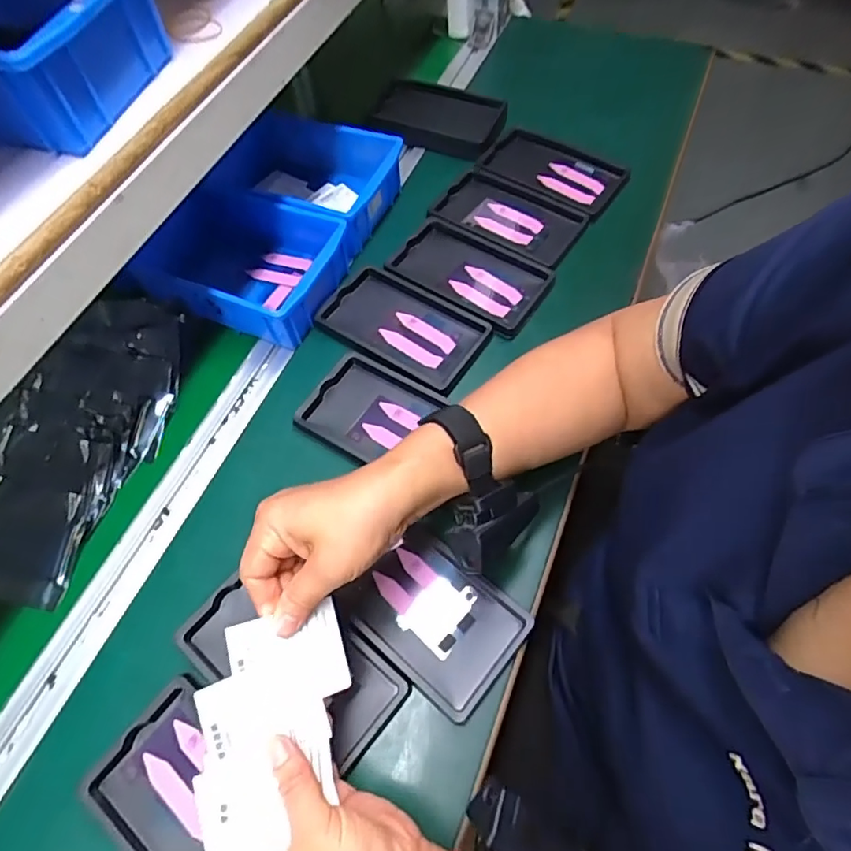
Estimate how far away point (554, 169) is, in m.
0.650
